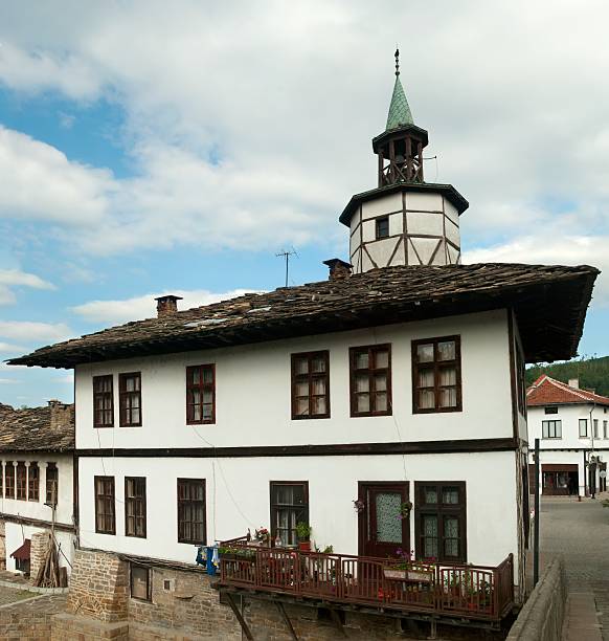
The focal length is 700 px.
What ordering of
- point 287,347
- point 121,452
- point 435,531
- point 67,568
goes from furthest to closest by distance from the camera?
1. point 67,568
2. point 121,452
3. point 287,347
4. point 435,531

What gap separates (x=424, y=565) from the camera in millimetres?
13258

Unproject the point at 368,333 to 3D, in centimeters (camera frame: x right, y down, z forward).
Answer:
(147, 30, 1595)

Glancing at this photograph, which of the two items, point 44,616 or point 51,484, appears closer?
point 44,616

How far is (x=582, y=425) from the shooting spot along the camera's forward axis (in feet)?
173

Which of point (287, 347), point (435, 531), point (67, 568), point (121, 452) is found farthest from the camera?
point (67, 568)

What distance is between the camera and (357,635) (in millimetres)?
14898

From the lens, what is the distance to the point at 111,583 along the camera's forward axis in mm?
20000

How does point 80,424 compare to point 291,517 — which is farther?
point 80,424

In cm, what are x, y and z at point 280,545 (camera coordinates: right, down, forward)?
(-56, 535, 1667)

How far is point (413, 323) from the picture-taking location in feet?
50.2

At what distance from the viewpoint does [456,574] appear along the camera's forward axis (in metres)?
13.7

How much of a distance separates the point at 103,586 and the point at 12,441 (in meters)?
11.6

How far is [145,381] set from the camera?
2016cm

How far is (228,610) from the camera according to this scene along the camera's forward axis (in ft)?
56.7

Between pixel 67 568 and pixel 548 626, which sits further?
pixel 67 568

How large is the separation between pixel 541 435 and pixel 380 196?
3701 cm

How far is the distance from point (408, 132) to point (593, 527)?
22221mm

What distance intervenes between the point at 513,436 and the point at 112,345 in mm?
11008

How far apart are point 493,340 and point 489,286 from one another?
51.3 inches

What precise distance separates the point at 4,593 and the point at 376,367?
57.4 ft

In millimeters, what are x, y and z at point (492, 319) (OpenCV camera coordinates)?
(3874, -11, 14438)

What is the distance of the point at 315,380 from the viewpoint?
1677 centimetres
